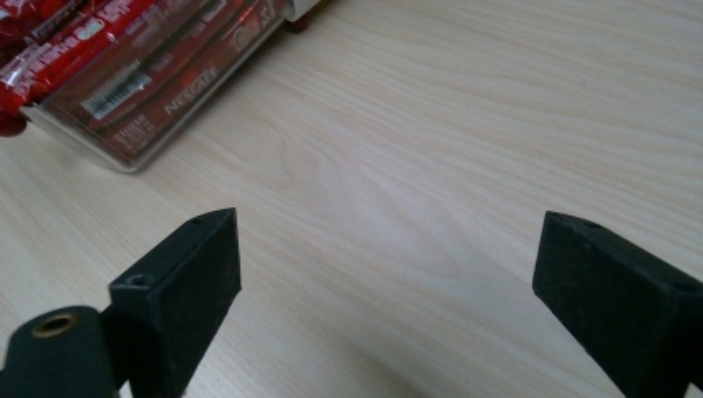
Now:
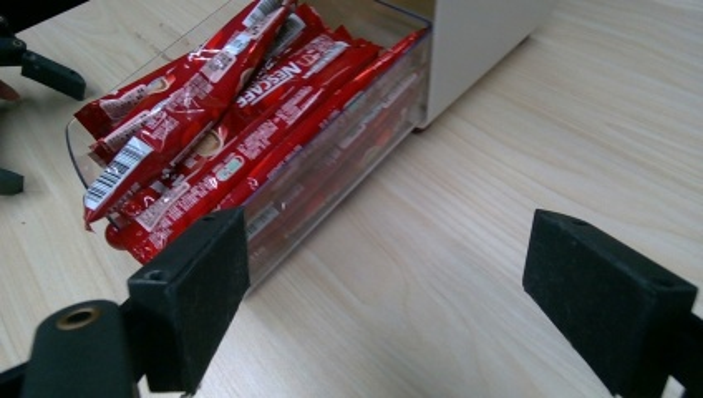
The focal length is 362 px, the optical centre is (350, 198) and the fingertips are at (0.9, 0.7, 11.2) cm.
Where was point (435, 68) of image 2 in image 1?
out of view
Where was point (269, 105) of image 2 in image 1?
out of view
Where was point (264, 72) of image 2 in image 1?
out of view
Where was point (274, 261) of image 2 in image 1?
[161, 138]
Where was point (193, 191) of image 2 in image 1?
[54, 49]
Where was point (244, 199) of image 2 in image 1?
[103, 48]
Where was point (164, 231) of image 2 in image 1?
[27, 81]
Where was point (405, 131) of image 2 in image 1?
[276, 22]
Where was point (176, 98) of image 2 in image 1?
out of view
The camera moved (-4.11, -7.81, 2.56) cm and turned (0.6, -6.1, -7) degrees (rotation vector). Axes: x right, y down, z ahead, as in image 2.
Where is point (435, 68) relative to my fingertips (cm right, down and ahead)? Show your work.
Same point in image 1: out of view, so can't triangulate
Estimated depth ~ 18.7 cm
Right of the camera = (x - centre x) * depth / focal length = (435 - 350) * 18.7 / 362 = 4.4 cm
Down from the camera = (y - centre y) * depth / focal length = (68 - 198) * 18.7 / 362 = -6.7 cm
From the fingertips = (right, down, depth) - fingertips = (4.4, -6.7, 18.7) - (0.9, 0.7, 11.2) = (3.5, -7.4, 7.5) cm
Is that point where the fingertips would close? no
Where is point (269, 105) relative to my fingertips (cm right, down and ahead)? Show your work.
Same point in image 1: out of view, so can't triangulate
Estimated depth ~ 18.7 cm
Right of the camera = (x - centre x) * depth / focal length = (269 - 350) * 18.7 / 362 = -4.2 cm
Down from the camera = (y - centre y) * depth / focal length = (105 - 198) * 18.7 / 362 = -4.8 cm
From the fingertips = (right, down, depth) - fingertips = (-4.2, -4.8, 18.7) - (0.9, 0.7, 11.2) = (-5.1, -5.5, 7.5) cm
Is that point where the fingertips would close? no
